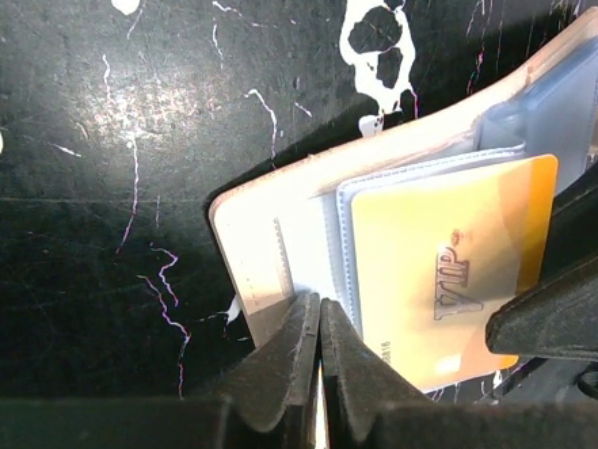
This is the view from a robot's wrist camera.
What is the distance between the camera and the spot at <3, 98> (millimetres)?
About 91mm from the camera.
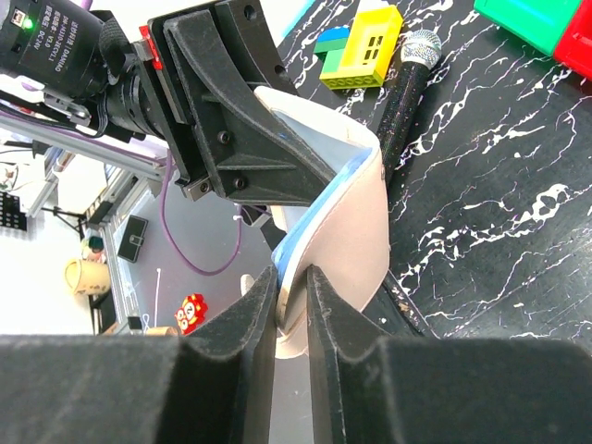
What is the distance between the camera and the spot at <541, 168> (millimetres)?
About 383mm from the camera.
